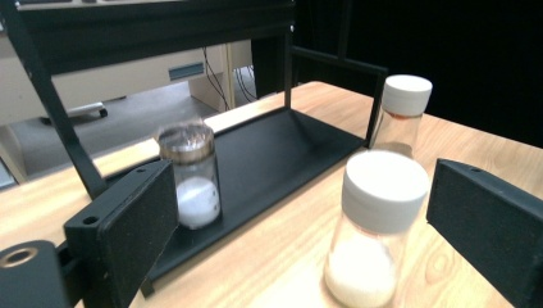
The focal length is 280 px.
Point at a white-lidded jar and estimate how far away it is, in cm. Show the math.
Position in the image: (407, 89)
Edge pixels: (381, 108), (421, 118)
Apparent size = √((421 − 381)² + (118 − 108)²) = 41 px
Real size ≈ 5.2 cm
Distance = focal length × real size / apparent size = 280 × 5.2 / 41 = 35.5 cm
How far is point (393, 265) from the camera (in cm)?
22.3
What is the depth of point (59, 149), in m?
1.683
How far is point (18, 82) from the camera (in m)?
1.196
